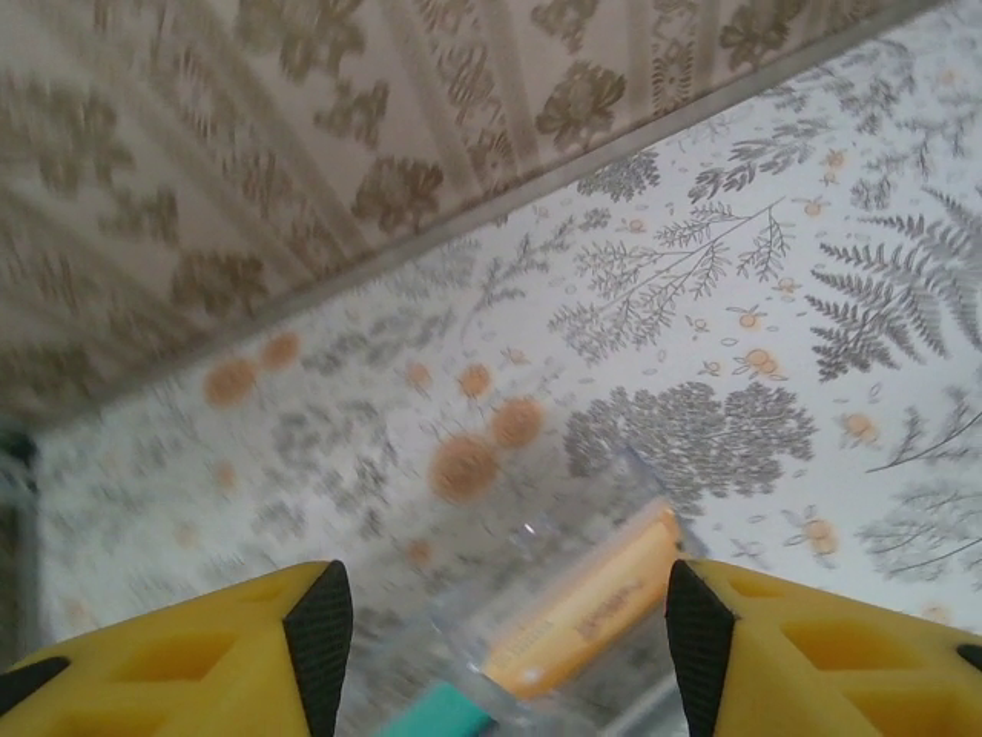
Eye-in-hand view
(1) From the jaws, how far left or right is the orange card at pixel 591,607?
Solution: Close to 0.033 m right.
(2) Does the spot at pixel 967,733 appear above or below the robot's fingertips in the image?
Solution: The spot at pixel 967,733 appears below the robot's fingertips in the image.
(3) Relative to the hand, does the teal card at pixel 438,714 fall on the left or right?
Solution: Looks like left.
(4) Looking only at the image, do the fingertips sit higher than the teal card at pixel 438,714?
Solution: Yes.
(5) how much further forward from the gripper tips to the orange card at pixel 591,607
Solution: That'd be 0.089 m.
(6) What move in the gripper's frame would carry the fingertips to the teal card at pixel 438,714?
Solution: Go 0.024 m left, 0.139 m down and 0.073 m forward.
